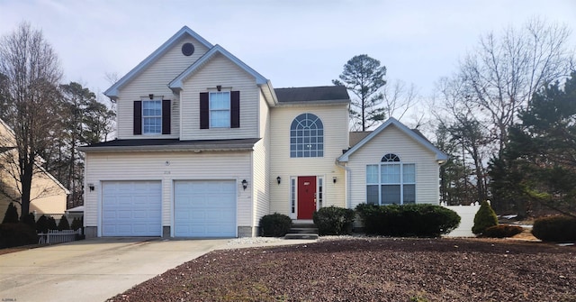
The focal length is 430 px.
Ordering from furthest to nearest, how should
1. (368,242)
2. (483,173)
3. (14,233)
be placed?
(483,173)
(14,233)
(368,242)

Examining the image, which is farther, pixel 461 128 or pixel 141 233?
pixel 461 128

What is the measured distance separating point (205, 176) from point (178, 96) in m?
4.11

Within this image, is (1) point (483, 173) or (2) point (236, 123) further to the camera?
(1) point (483, 173)

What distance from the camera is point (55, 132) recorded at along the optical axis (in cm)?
1898

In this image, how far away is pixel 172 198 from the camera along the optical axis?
631 inches

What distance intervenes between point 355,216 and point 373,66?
73.3 ft

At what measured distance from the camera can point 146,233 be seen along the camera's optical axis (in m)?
16.2

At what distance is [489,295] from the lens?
19.9ft

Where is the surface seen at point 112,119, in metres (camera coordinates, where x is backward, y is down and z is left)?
(-36.19, -2.65, 14.79)

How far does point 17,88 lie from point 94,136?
16.1 meters

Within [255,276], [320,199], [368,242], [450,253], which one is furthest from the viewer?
[320,199]

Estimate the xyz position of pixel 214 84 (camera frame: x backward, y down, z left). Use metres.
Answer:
(-17.22, -2.66, 2.93)

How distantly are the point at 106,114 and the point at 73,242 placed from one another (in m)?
23.1

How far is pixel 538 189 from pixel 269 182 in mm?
10745

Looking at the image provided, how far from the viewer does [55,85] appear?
19.2 meters

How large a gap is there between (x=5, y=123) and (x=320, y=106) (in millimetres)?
13928

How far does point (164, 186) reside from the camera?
1608 centimetres

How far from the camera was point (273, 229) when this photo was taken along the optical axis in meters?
16.9

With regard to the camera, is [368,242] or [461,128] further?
[461,128]

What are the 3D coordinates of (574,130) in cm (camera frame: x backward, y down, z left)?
(-1284, -62, -855)

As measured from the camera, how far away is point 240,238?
602 inches

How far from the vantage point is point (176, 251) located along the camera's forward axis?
12117 mm
